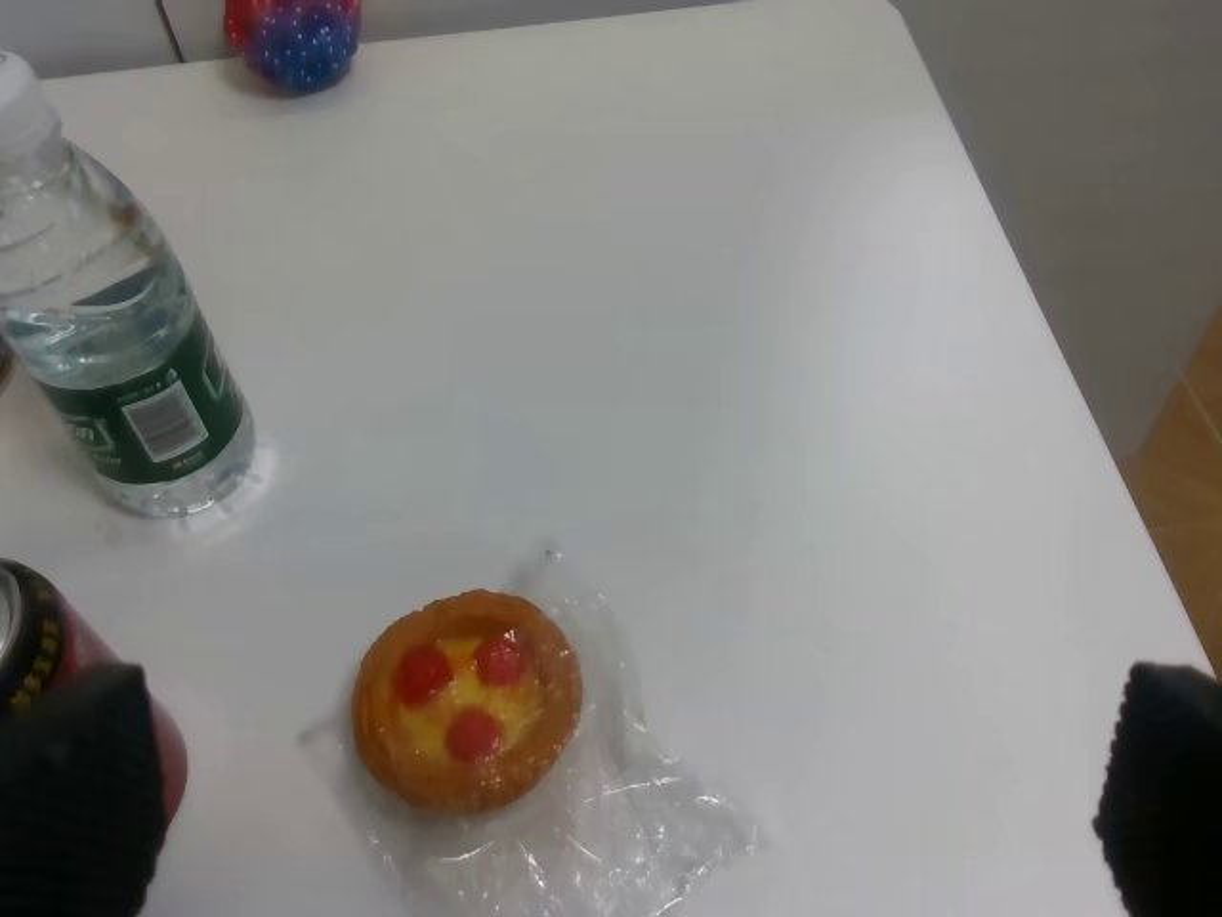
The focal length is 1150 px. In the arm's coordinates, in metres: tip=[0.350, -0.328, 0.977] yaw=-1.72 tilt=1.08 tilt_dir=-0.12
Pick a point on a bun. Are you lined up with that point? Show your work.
Bun: pixel (464, 703)
Spot straight below the gripper: below the picture
Error right in the picture ≈ -0.061 m
Error up in the picture ≈ 0.125 m
Picture right, in the arm's axes = (cos(yaw), sin(yaw)) = (cos(-1.72), sin(-1.72)) = (-0.149, -0.989)
Picture up, in the arm's axes = (-sin(yaw), cos(yaw)) = (0.989, -0.149)
Move = error right * picture right + error up * picture up = -0.061 * (-0.149, -0.989) + 0.125 * (0.989, -0.149) = (0.133, 0.042) m
New position = tip + move = (0.350, -0.328) + (0.133, 0.042) = (0.483, -0.286) m
Length of the move = sqrt(0.133^2 + 0.042^2) = 0.139 m
Lined up (within 0.02 m)? 0.139 >= 0.02, so no
